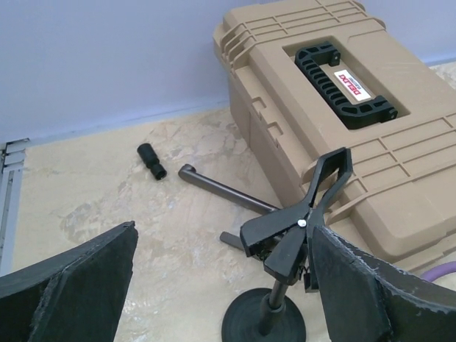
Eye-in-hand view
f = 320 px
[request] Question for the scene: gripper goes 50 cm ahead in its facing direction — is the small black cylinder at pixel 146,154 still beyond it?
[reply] no
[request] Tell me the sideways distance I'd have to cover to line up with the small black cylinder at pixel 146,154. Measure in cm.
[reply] 15.9 cm left
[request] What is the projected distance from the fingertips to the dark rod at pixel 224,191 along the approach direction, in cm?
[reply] 25.1 cm
